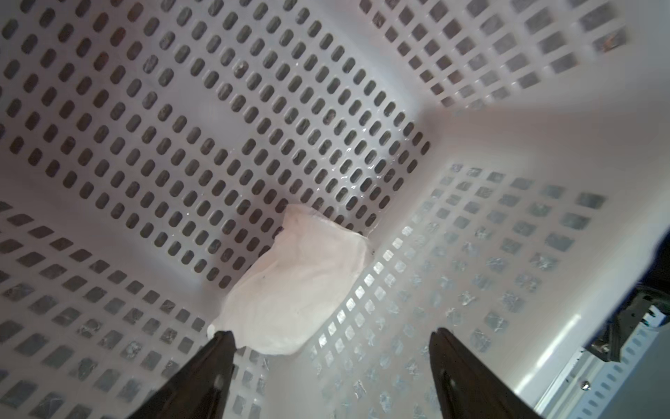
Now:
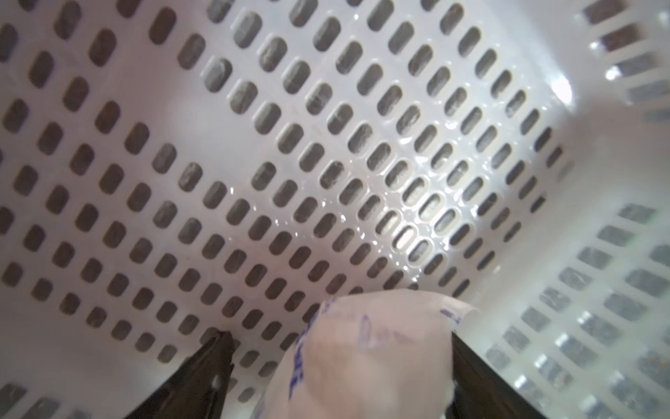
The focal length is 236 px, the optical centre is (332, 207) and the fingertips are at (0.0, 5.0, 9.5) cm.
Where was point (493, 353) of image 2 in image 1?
[389, 252]
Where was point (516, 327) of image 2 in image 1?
[399, 238]
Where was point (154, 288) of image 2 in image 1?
[182, 212]
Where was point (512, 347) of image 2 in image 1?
[396, 249]
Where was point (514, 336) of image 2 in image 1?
[398, 242]
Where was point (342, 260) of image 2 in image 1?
[296, 199]
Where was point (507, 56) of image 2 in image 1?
[381, 84]
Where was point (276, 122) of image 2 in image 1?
[256, 117]
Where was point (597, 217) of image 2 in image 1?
[441, 172]
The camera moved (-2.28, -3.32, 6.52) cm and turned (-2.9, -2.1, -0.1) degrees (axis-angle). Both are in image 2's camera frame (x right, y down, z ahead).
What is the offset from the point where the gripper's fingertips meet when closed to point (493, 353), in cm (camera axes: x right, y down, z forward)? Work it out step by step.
Same point in image 1: (389, 252)
Lens distortion: small
Corrected for the turn = (389, 252) rotated by (2.9, 2.1, 0.1) degrees = (398, 240)
Shift in y = 240 - 353 = -113 px
Pixels from centre = 240 - 207 = 33 px
Depth = (focal length × move down - pixels from centre × move ahead) / shift = (236 × (-3.32) - 33 × 6.52) / (-113) = (-783.52 - 215.16) / (-113) = -998.68 / (-113) = 8.8 cm
Right of the camera ≈ 6.1 cm
Down from the camera ≈ 5.1 cm
Offset = (right, down, depth) - fingertips = (6.1, 5.1, 8.8) - (0.0, 5.0, 9.5) = (6.1, 0.1, -0.7) cm
Between the fingers? no
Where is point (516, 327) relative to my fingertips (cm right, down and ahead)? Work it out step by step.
Same point in image 1: (399, 238)
Lens distortion: small
Corrected for the turn = (399, 238) rotated by (2.9, 2.1, 0.1) degrees = (408, 226)
Shift in x = 408 - 516 = -108 px
Pixels from centre = 408 - 332 = 76 px
Depth = (focal length × move right - pixels from centre × move ahead) / shift = (236 × (-2.28) - 76 × 6.52) / (-108) = (-538.08 - 495.52) / (-108) = -1033.6 / (-108) = 9.6 cm
Right of the camera ≈ 7.5 cm
Down from the camera ≈ 4.5 cm
Offset = (right, down, depth) - fingertips = (7.5, 4.5, 9.6) - (0.0, 5.0, 9.5) = (7.5, -0.5, 0.1) cm
Between the fingers? no
